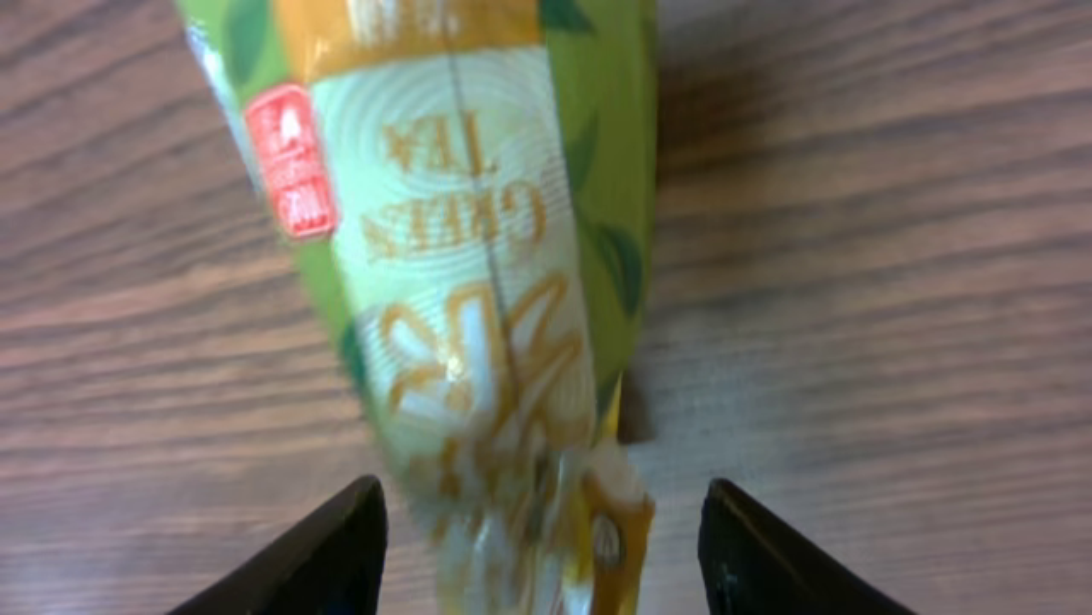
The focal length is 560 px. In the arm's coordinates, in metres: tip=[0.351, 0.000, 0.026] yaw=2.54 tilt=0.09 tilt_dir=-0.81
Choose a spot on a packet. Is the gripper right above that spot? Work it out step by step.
Packet: pixel (441, 120)
Going straight down, the gripper lands at: (540, 508)
Offset right in the image ≈ -0.009 m
Offset up in the image ≈ 0.064 m
Image right, in the arm's axes = (cos(yaw), sin(yaw)) = (cos(2.54), sin(2.54)) = (-0.824, 0.566)
Image up, in the arm's axes = (-sin(yaw), cos(yaw)) = (-0.566, -0.824)
Move = offset right × image right + offset up × image up = -0.009 × (-0.824, 0.566) + 0.064 × (-0.566, -0.824) = (-0.029, -0.058) m
New position = tip + move = (0.351, 0.000) + (-0.029, -0.058) = (0.322, -0.058) m
Length of the move = √((-0.029)² + (-0.058)²) = 0.065 m
Lined up (within 0.02 m)? 0.065 ≥ 0.02, so no
